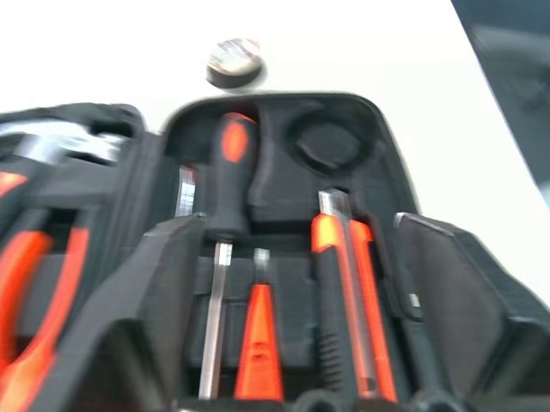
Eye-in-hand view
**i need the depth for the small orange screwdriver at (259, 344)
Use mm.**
143 millimetres.

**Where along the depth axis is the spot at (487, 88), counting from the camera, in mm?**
248 millimetres.

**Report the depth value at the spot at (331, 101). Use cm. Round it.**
22 centimetres.

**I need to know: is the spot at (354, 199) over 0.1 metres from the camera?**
Yep.

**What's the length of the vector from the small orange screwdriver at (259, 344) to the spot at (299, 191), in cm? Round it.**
8 centimetres.

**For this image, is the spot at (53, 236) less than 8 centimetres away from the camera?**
Nope.

